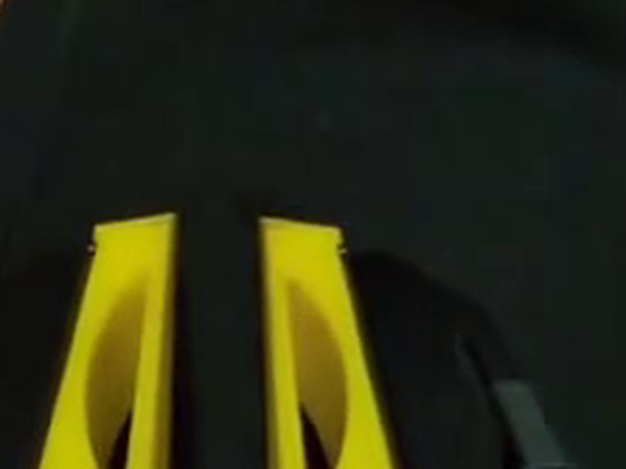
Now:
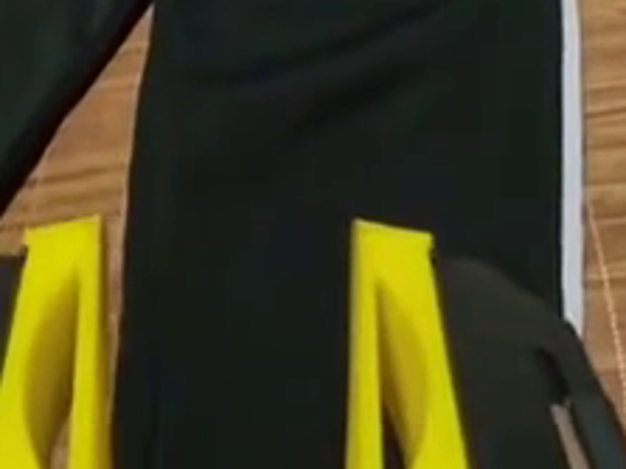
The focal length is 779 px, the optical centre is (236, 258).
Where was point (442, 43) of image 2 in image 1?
out of view
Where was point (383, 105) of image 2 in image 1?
[538, 33]
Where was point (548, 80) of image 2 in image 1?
out of view
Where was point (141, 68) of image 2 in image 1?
out of view
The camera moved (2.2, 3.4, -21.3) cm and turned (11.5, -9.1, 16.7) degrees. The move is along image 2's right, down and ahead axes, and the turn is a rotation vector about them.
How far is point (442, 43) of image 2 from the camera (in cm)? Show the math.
Match in image 1: out of view, so can't triangulate
Depth by eye ≈ 42.6 cm
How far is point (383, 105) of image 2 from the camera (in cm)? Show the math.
Match in image 1: (538, 33)
Lens distortion: too large to triangulate
Depth by eye ≈ 41.5 cm
